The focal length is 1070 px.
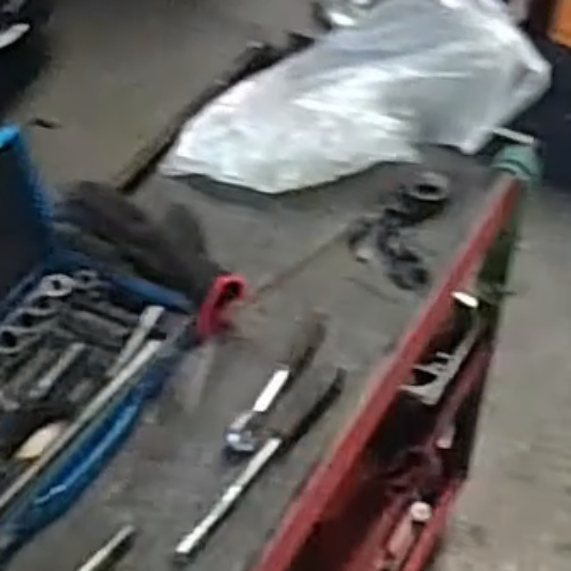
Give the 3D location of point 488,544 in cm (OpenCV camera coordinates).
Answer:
(30.4, 38.8, 158.0)

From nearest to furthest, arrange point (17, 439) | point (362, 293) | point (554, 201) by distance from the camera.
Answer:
point (17, 439), point (362, 293), point (554, 201)

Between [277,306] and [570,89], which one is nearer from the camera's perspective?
[277,306]

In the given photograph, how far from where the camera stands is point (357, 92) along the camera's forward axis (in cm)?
107.9

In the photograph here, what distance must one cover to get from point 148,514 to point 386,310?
277 mm

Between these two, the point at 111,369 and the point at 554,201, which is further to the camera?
the point at 554,201

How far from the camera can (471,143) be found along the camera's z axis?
1.081 m

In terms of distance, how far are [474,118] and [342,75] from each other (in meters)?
0.144

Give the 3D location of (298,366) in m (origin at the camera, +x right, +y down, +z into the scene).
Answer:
(0.012, 0.070, 0.929)

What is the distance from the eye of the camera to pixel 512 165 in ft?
3.492

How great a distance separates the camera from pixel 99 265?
0.985 m

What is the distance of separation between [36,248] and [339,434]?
31.6cm

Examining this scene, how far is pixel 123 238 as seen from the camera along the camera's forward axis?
39.75 inches

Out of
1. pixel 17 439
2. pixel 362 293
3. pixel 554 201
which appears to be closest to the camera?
pixel 17 439

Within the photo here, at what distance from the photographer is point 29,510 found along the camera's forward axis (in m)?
0.820

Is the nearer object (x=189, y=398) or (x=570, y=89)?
(x=189, y=398)

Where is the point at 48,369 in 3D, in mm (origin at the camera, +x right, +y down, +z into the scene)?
(-199, 71, 924)

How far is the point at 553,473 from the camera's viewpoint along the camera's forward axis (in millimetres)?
1655

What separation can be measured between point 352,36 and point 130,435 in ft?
1.615

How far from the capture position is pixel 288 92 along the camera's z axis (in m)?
1.102

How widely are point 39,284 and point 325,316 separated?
252 millimetres

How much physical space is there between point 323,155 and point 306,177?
0.030 m

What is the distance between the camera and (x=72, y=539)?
82.5 cm
